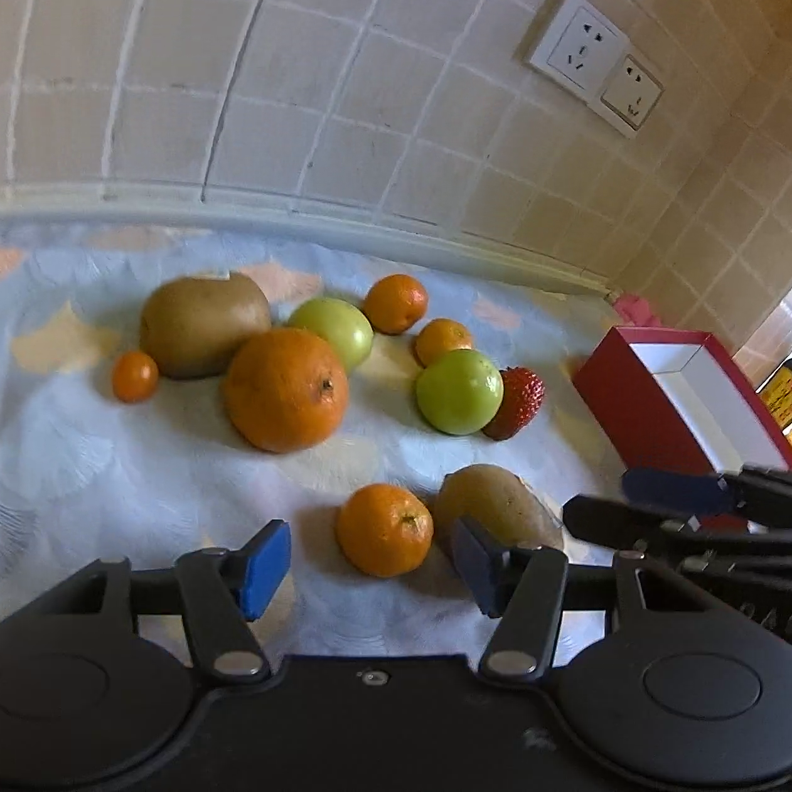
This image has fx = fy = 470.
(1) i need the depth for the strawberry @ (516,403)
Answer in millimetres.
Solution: approx. 272 millimetres
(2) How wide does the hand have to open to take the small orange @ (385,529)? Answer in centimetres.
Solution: approx. 4.0 centimetres
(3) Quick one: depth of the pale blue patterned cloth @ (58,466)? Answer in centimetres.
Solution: approx. 15.2 centimetres
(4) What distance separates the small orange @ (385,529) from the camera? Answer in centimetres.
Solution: approx. 17.3 centimetres
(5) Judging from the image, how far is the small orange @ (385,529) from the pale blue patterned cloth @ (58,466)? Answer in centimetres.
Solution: approx. 13.1 centimetres
